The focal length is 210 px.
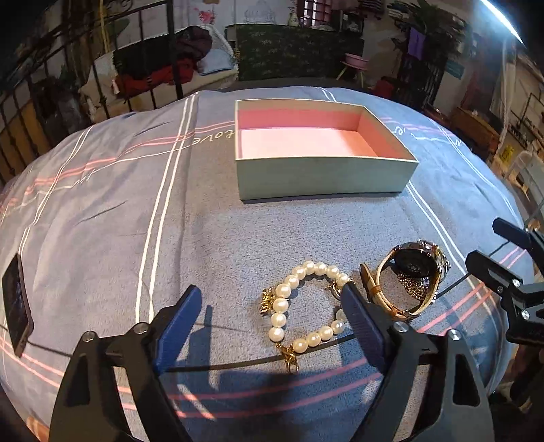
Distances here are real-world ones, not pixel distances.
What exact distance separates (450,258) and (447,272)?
0.077 feet

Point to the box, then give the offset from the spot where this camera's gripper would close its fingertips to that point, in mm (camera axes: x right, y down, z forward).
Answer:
(320,160), offset (43, -95, 43)

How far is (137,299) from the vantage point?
0.14 metres

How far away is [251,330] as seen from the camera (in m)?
0.13

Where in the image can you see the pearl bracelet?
[306, 306]

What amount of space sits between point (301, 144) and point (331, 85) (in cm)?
248.9

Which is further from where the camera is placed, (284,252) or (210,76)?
(210,76)

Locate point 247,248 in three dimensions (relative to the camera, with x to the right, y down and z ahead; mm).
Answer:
(-19, 16, 167)

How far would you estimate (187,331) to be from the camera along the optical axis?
85 mm

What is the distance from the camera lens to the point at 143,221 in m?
0.19

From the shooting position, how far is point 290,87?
0.43 m

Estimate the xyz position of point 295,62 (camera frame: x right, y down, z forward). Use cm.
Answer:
(29.0, -204.0, 194.0)

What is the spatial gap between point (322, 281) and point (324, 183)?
9.7cm

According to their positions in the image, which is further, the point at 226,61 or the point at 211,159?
the point at 226,61

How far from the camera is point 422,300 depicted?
138 mm

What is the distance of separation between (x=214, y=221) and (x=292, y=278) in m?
0.09

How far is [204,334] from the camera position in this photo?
0.403 feet

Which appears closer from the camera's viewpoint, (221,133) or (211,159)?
(211,159)

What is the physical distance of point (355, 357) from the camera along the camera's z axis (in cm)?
11.3
